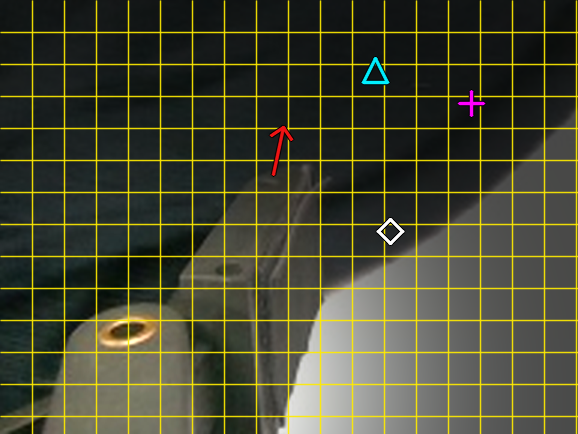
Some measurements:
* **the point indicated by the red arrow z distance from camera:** 19 centimetres
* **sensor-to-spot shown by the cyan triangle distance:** 20 centimetres
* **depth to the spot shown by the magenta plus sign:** 18 centimetres
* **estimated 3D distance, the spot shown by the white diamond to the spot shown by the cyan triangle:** 5 centimetres
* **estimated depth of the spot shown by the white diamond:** 17 centimetres
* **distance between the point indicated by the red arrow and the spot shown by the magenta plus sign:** 6 centimetres
